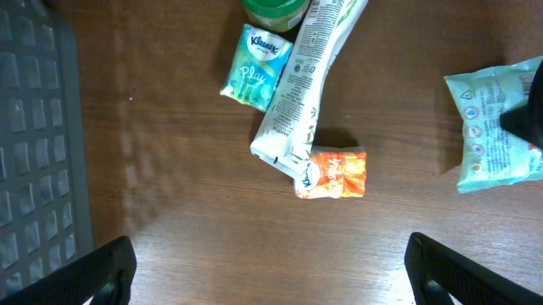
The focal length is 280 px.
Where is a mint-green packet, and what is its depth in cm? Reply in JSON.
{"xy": [502, 161], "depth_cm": 25.5}
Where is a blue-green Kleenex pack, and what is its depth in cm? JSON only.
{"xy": [263, 52], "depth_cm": 26.7}
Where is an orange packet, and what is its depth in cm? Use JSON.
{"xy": [333, 178], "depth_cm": 29.2}
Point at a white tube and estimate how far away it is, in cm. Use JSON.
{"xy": [282, 144], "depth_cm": 28.0}
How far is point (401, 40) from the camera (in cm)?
28.5
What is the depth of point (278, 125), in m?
0.28
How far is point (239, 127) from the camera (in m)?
0.31
